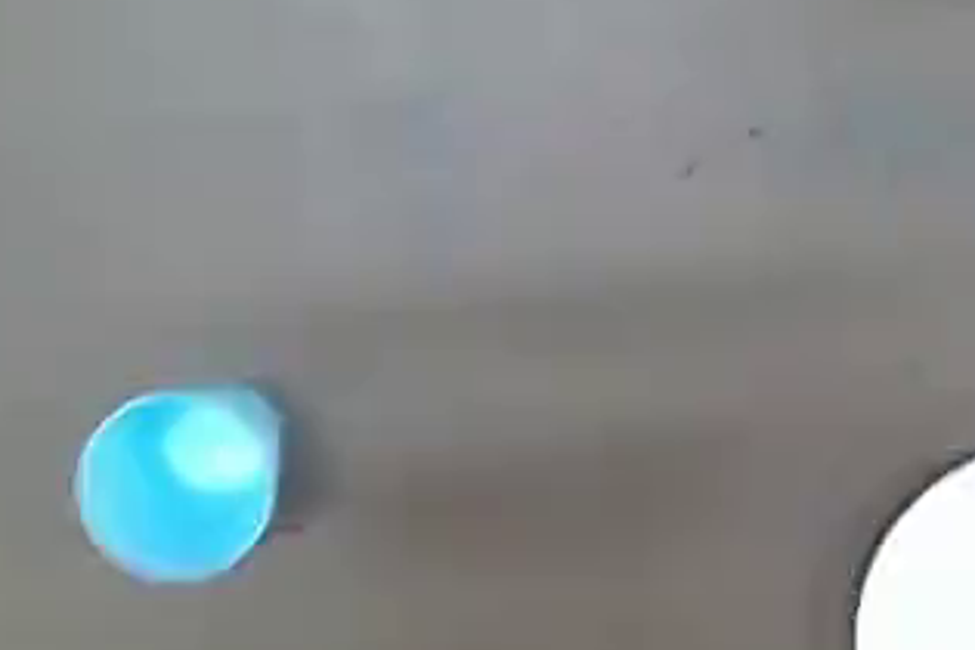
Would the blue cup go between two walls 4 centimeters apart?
No
